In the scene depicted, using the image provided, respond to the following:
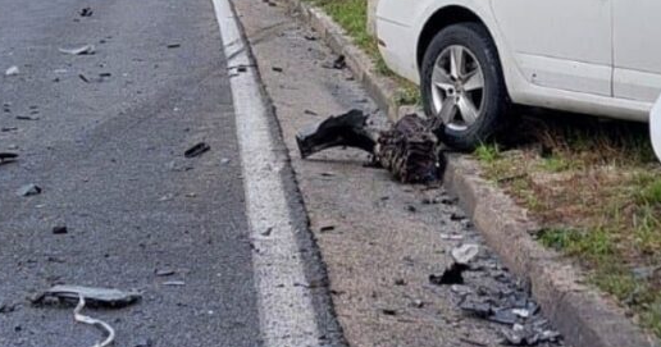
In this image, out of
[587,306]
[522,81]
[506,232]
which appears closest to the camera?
[587,306]

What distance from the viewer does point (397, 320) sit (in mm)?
5644

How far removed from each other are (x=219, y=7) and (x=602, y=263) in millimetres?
13346

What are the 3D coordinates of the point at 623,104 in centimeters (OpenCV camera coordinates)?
(150, -35, 735)

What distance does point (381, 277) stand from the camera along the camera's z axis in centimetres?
625

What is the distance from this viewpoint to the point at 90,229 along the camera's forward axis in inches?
282

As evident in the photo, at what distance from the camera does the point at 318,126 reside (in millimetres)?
8960

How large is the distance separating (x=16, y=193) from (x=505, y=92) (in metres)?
2.76

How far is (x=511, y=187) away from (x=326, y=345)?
2168 mm

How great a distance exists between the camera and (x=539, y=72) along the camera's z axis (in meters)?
7.79

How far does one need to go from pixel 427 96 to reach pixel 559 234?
265 cm

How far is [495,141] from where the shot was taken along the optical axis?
823cm

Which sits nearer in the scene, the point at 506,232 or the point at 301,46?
the point at 506,232

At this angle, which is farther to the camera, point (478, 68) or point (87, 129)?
point (87, 129)

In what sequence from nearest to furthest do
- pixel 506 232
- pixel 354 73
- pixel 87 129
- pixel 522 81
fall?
1. pixel 506 232
2. pixel 522 81
3. pixel 87 129
4. pixel 354 73

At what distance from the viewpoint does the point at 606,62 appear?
738 cm

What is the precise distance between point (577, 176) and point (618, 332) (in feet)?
8.04

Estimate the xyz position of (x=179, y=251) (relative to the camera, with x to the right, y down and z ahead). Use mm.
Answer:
(-693, 360, 6732)

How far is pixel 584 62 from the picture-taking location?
751 cm

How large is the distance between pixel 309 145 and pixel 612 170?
2.09 metres

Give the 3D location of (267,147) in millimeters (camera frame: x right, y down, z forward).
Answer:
(-398, -162, 9134)

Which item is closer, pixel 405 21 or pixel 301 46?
pixel 405 21

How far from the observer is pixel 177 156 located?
8948 mm
